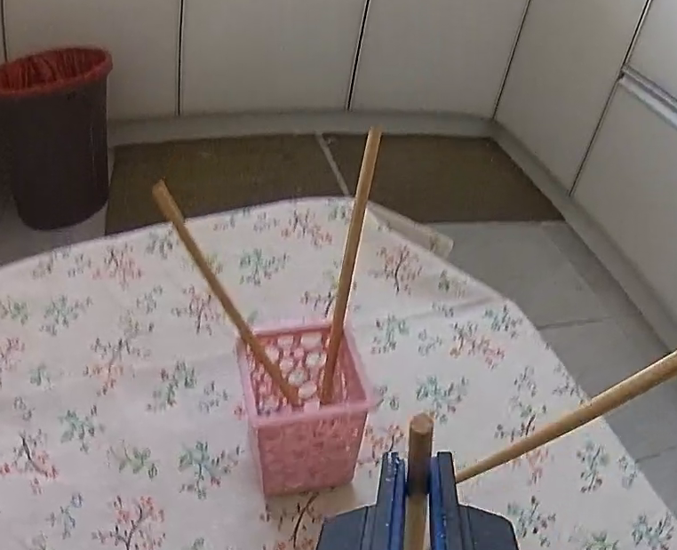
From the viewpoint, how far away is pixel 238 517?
1.161 ft

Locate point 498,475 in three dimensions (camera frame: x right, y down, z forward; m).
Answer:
(0.124, 0.157, 0.396)

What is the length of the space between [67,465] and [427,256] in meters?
0.41

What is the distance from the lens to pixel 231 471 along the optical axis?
1.251 ft

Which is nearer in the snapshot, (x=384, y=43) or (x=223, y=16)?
(x=223, y=16)

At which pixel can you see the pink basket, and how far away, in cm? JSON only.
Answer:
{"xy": [308, 413], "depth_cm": 30.9}

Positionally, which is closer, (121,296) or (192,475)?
(192,475)

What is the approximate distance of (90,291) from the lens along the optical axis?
0.50 meters

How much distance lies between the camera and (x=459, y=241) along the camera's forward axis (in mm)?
1093

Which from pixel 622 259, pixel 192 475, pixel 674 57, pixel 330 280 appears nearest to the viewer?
pixel 192 475

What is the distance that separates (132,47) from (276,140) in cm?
42.5

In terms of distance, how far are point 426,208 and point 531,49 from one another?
1.649ft

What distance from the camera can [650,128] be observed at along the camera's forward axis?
0.88 m

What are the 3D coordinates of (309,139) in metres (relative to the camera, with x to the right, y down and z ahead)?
(-0.077, -0.337, 1.335)

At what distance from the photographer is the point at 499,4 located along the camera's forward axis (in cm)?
118.0

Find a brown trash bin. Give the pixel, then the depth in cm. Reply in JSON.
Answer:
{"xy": [49, 138], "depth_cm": 86.1}

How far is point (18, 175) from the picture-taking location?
907mm

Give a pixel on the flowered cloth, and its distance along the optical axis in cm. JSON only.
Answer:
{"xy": [67, 431], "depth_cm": 38.7}

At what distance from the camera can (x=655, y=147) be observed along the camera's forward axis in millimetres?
871

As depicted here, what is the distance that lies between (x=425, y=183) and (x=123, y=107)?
721 millimetres
